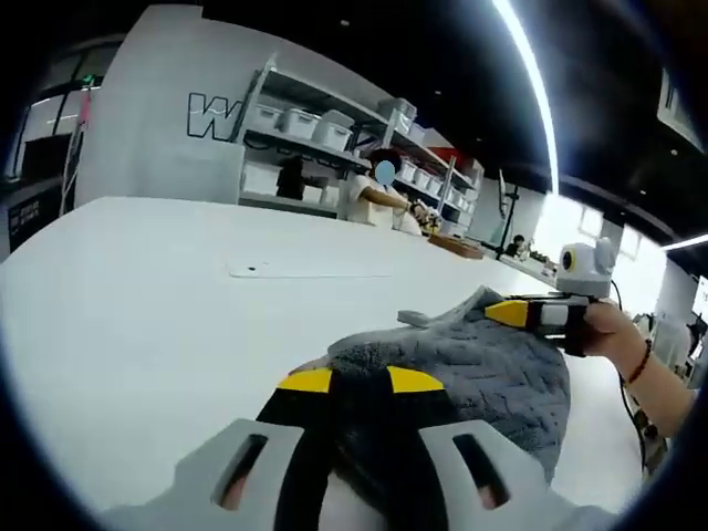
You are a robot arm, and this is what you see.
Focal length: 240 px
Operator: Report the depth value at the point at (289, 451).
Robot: The point at (289, 451) appears at a camera distance of 47 millimeters.
